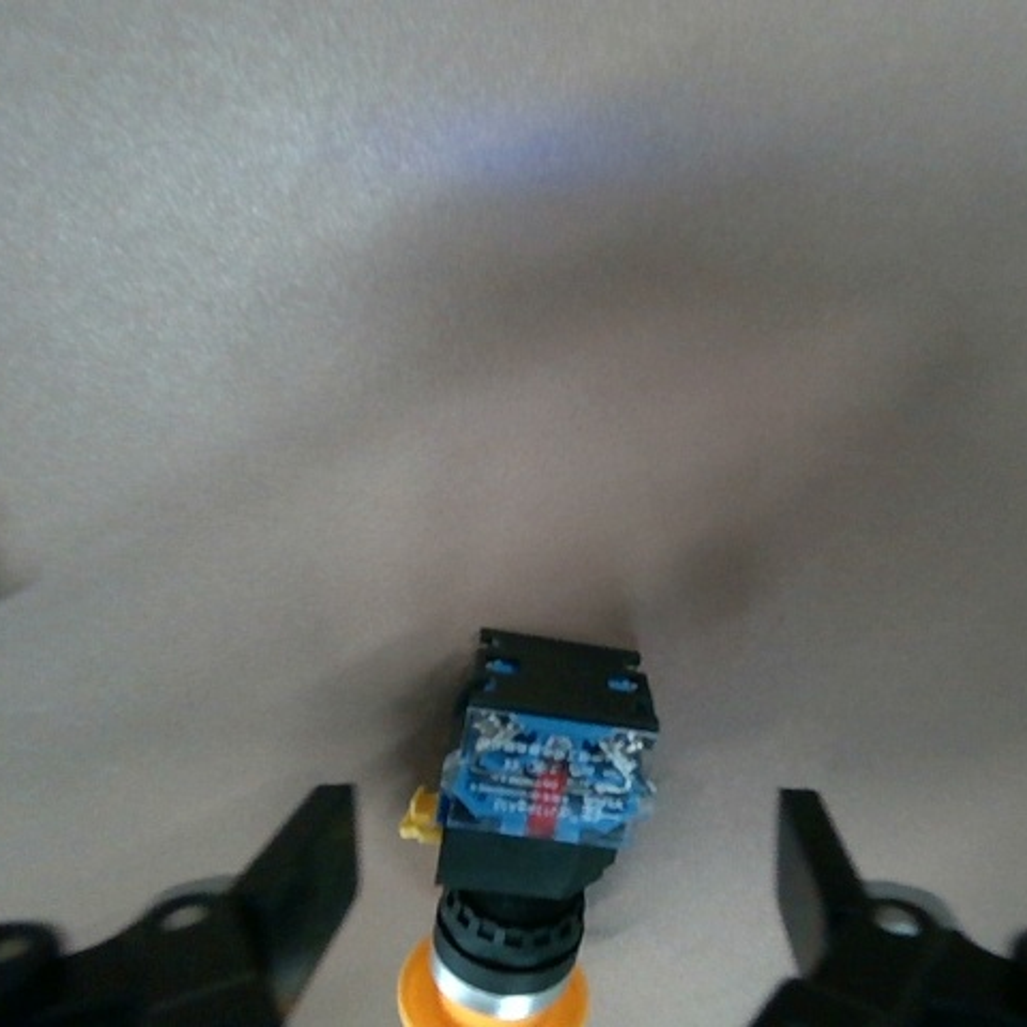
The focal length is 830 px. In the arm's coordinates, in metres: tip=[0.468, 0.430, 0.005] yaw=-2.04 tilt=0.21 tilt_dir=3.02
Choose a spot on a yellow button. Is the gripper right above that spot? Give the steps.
Yellow button: pixel (546, 824)
Where the gripper would land: (573, 818)
Gap right in the picture ≈ -0.005 m
Gap up in the picture ≈ 0.018 m
Picture right, in the arm's axes = (cos(yaw), sin(yaw)) = (cos(-2.04), sin(-2.04)) = (-0.452, -0.892)
Picture up, in the arm's axes = (-sin(yaw), cos(yaw)) = (0.892, -0.452)
Move = gap right × picture right + gap up × picture up = -0.005 × (-0.452, -0.892) + 0.018 × (0.892, -0.452) = (0.018, -0.004) m
New position = tip + move = (0.468, 0.430) + (0.018, -0.004) = (0.486, 0.426) m
Distance to move = √(0.018² + (-0.004)²) = 0.018 m
Lined up (within 0.02 m)? 0.018 < 0.02, so yes
